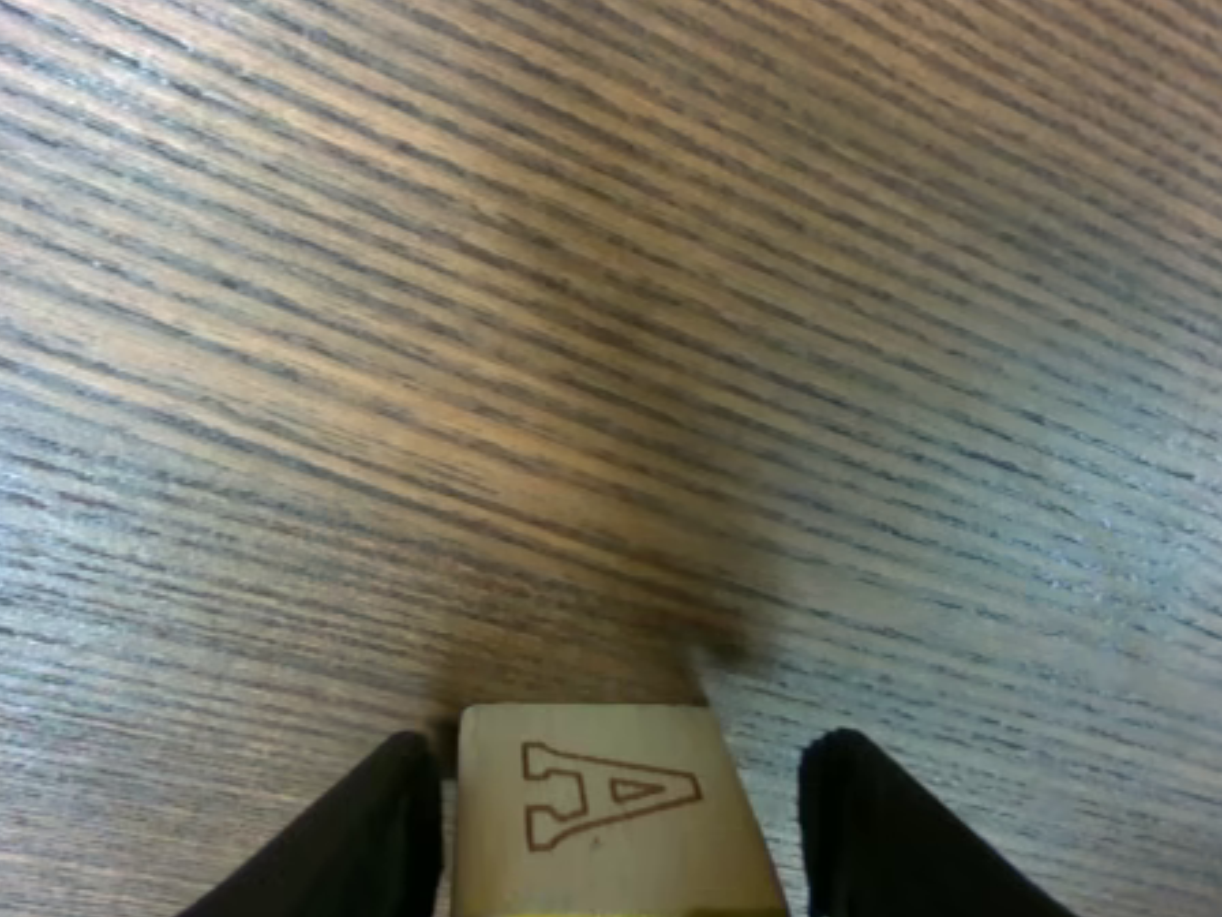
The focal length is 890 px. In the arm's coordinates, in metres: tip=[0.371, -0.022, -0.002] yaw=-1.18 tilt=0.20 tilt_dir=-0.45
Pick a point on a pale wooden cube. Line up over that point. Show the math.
Pale wooden cube: at (612, 844)
Going straight down, the gripper lands at: (625, 776)
Gap right in the image ≈ -0.003 m
Gap up in the image ≈ 0.003 m
Image right, in the arm's axes = (cos(yaw), sin(yaw)) = (cos(-1.18), sin(-1.18)) = (0.381, -0.925)
Image up, in the arm's axes = (-sin(yaw), cos(yaw)) = (0.925, 0.381)
Move = gap right × image right + gap up × image up = -0.003 × (0.381, -0.925) + 0.003 × (0.925, 0.381) = (0.002, 0.004) m
New position = tip + move = (0.371, -0.022) + (0.002, 0.004) = (0.373, -0.018) m
Length of the move = √(0.002² + 0.004²) = 0.004 m
Already lined up (within 0.02 m)? 0.004 < 0.02, so yes
